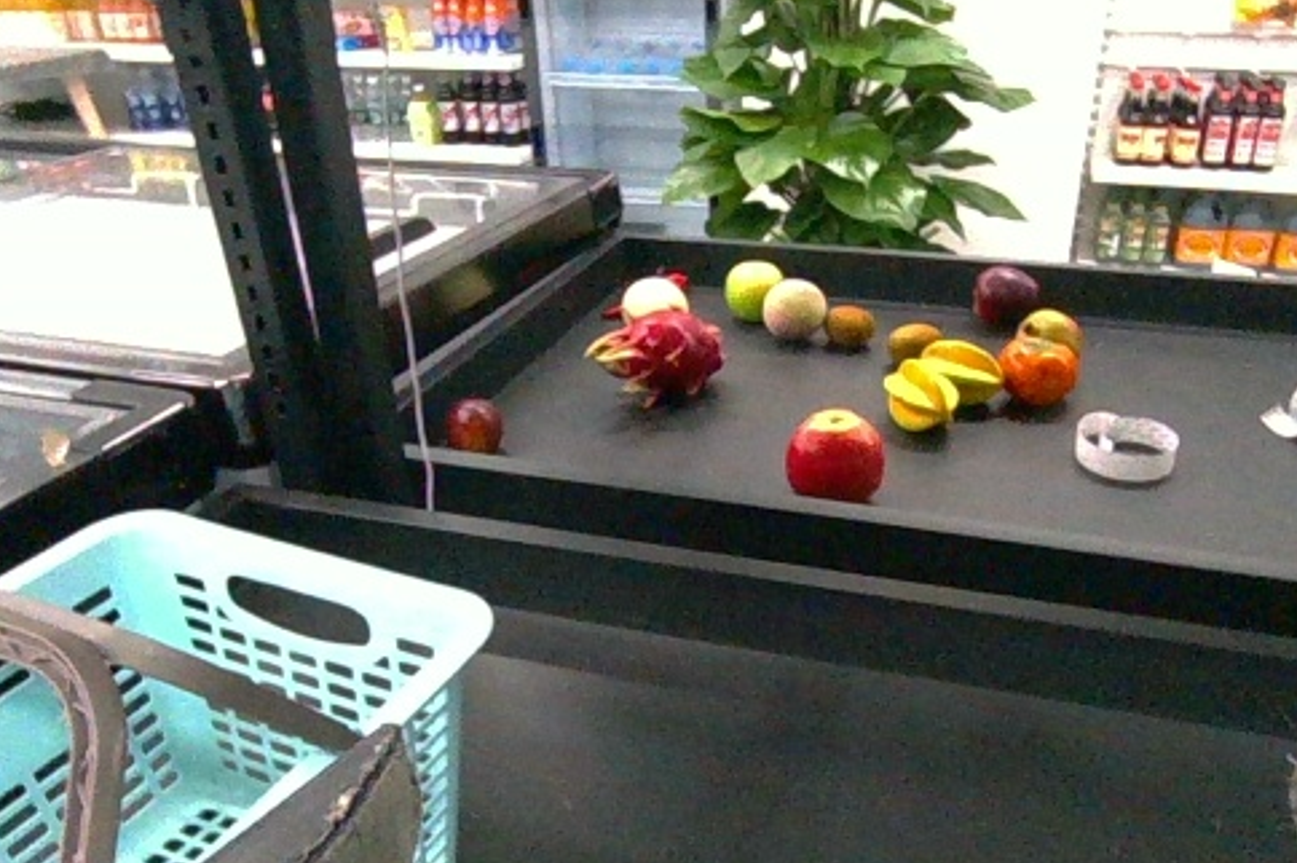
### If the camera pans right, will the orange round fruit located at [1043, 371] drift toward the middle of the frame?
yes

### Which way should the wrist shift in the image, right or left, to go from hovering above the red apple located at [834, 459] to hovering above the orange round fruit located at [1043, 371]?
right

